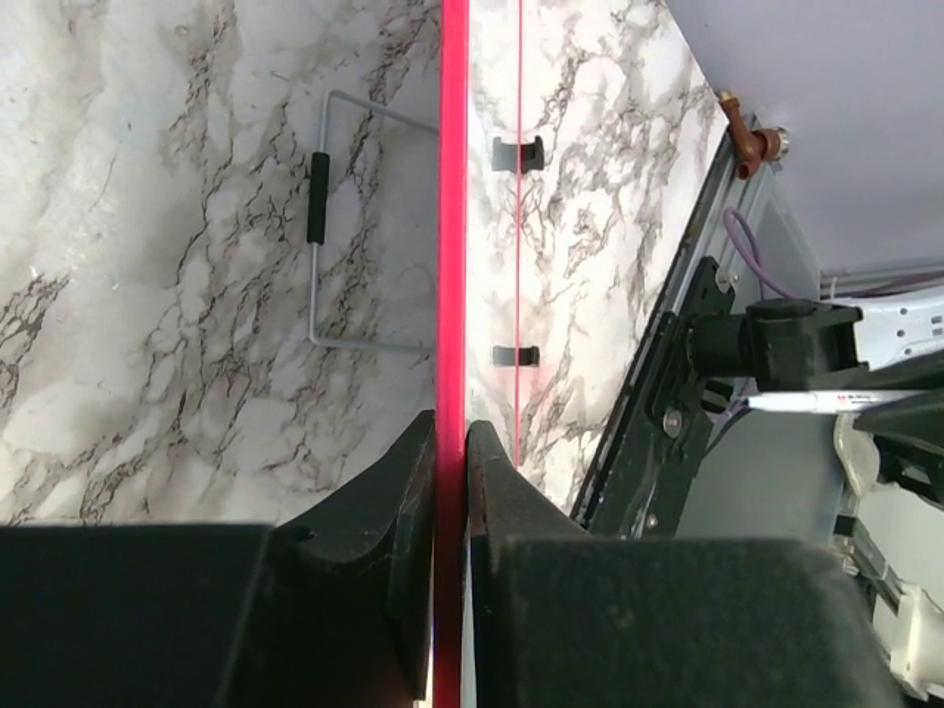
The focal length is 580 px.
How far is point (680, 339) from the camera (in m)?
0.576
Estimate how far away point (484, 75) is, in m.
0.426
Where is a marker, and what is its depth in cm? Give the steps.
Pixel: (785, 401)
Edges: (747, 402), (893, 402)
Size in pixels = 893 - 747 = 146 px
Real size ≈ 6.0 cm
Depth = focal length · real size / size in pixels = 580 · 6.0 / 146 = 23.8 cm
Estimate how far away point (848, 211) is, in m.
0.738
